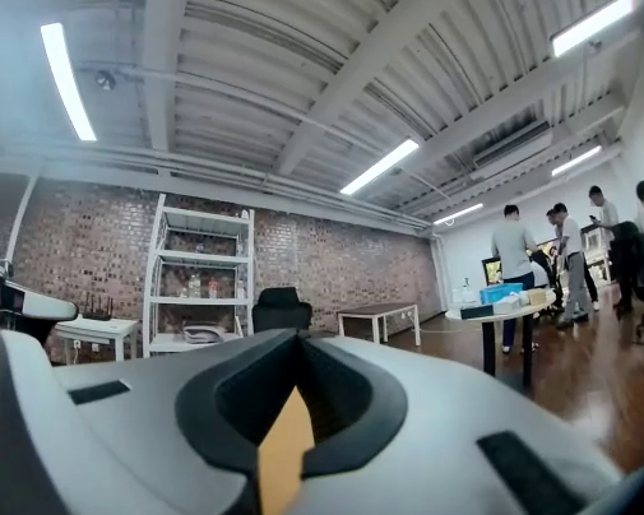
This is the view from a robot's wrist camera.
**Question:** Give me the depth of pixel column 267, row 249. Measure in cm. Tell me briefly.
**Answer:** The estimated depth of pixel column 267, row 249 from the camera is 264.9 cm.

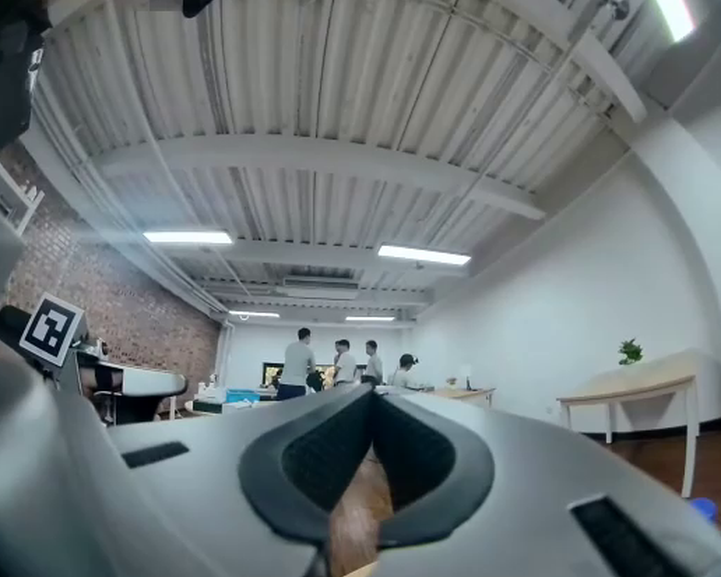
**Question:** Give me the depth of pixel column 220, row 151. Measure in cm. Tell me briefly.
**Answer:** The estimated depth of pixel column 220, row 151 from the camera is 138.6 cm.

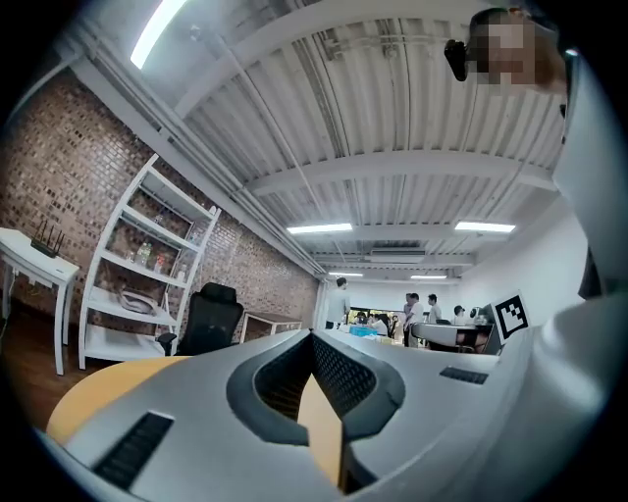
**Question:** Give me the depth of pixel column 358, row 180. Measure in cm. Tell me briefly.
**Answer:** The estimated depth of pixel column 358, row 180 from the camera is 207.1 cm.

